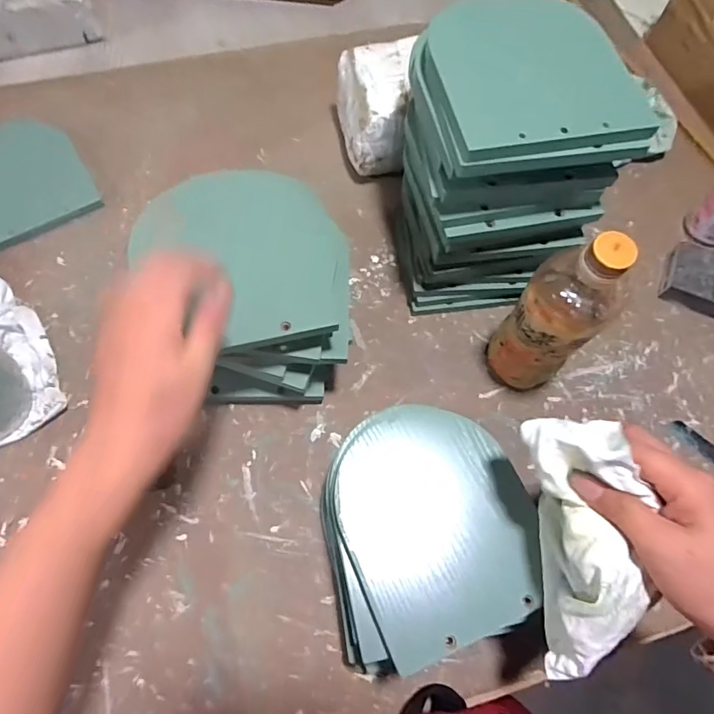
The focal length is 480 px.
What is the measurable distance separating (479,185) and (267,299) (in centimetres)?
19.9

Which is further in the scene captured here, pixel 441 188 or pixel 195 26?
pixel 195 26

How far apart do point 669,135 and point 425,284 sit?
418 mm

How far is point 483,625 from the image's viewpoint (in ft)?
1.141

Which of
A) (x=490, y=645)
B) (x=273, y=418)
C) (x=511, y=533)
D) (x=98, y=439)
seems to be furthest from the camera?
(x=273, y=418)

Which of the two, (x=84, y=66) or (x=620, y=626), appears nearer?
(x=620, y=626)

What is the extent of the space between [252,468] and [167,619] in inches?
5.68

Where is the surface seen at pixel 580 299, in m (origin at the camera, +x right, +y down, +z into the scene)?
(0.168, -0.043, 0.366)

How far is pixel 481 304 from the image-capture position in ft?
1.784

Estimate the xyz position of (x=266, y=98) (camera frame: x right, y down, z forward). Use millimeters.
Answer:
(-124, -351, 658)

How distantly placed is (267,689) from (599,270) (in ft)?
1.368

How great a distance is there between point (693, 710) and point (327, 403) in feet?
3.613

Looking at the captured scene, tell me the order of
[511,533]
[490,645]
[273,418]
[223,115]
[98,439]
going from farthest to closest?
1. [223,115]
2. [273,418]
3. [490,645]
4. [511,533]
5. [98,439]

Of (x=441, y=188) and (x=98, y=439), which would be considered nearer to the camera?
(x=98, y=439)

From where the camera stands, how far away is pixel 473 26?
15.79 inches

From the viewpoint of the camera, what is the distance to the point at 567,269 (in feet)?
1.234

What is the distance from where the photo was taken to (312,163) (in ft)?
2.048

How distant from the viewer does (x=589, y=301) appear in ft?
1.190

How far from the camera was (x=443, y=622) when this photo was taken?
342mm

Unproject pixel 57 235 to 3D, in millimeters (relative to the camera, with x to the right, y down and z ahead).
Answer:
(-349, -141, 554)

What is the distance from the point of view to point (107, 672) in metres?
0.389

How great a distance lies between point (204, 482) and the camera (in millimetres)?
453

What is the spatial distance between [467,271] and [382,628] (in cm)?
33.0
